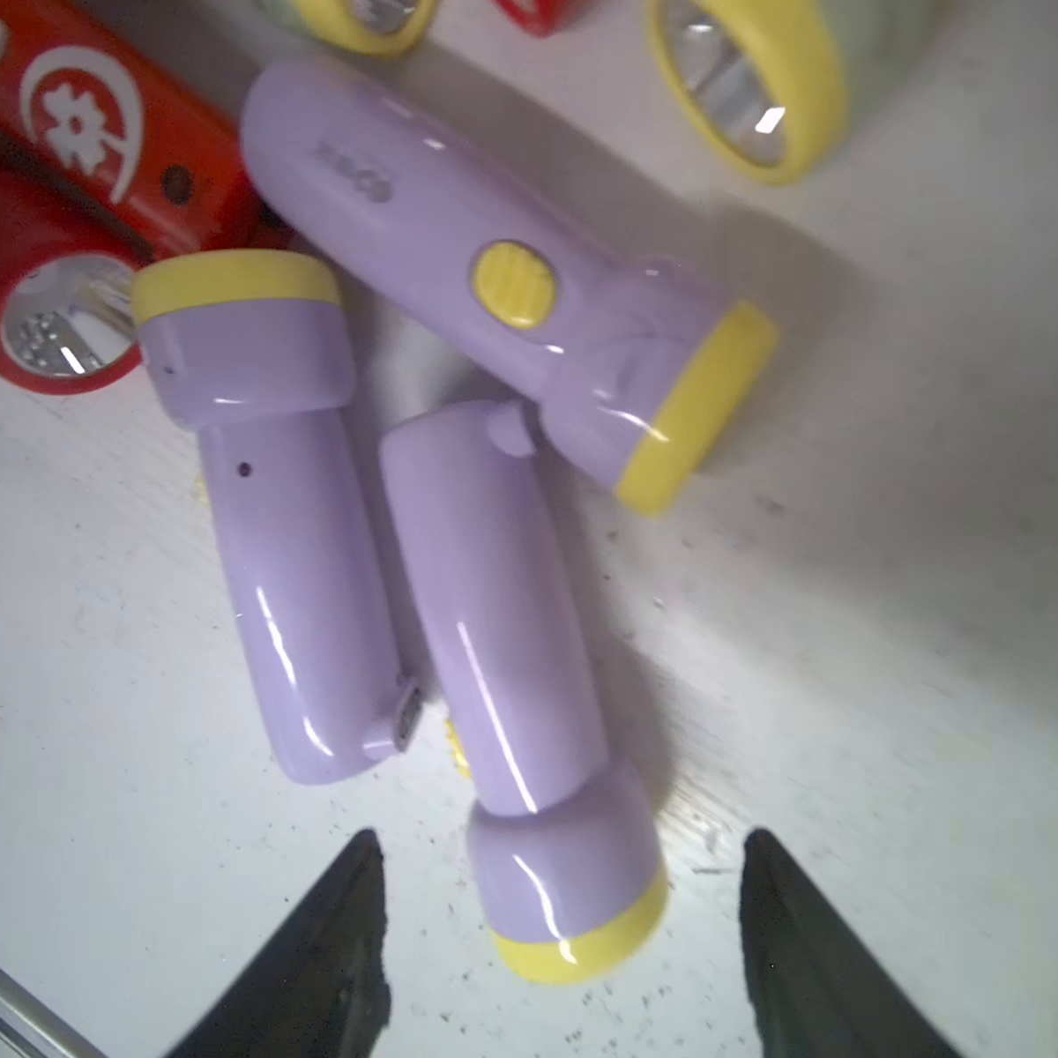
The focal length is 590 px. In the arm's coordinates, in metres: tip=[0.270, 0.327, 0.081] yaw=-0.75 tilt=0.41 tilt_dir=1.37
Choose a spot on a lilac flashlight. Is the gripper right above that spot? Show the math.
Lilac flashlight: at (236, 314)
Spot straight below the gripper: (609, 732)
Error right in the image ~ -0.078 m
Error up in the image ~ 0.088 m
Image right, in the arm's axes = (cos(yaw), sin(yaw)) = (cos(-0.75), sin(-0.75)) = (0.732, -0.682)
Image up, in the arm's axes = (-sin(yaw), cos(yaw)) = (0.682, 0.732)
Move = error right * image right + error up * image up = -0.078 * (0.732, -0.682) + 0.088 * (0.682, 0.732) = (0.003, 0.118) m
Target = tip + move = (0.270, 0.327) + (0.003, 0.118) = (0.273, 0.445) m
Length of the move = sqrt(0.003**2 + 0.118**2) = 0.118 m
Lined up (within 0.02 m)? 0.118 >= 0.02, so no
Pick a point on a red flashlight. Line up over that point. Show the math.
Red flashlight: at (25, 273)
Spot straight below the gripper: (609, 732)
Error right in the image ~ -0.137 m
Error up in the image ~ 0.099 m
Image right, in the arm's axes = (cos(yaw), sin(yaw)) = (cos(-0.75), sin(-0.75)) = (0.732, -0.682)
Image up, in the arm's axes = (-sin(yaw), cos(yaw)) = (0.682, 0.732)
Move = error right * image right + error up * image up = -0.137 * (0.732, -0.682) + 0.099 * (0.682, 0.732) = (-0.033, 0.166) m
Target = tip + move = (0.270, 0.327) + (-0.033, 0.166) = (0.237, 0.493) m
Length of the move = sqrt((-0.033)**2 + 0.166**2) = 0.169 m
Lined up to begin with (within 0.02 m)? 0.169 >= 0.02, so no
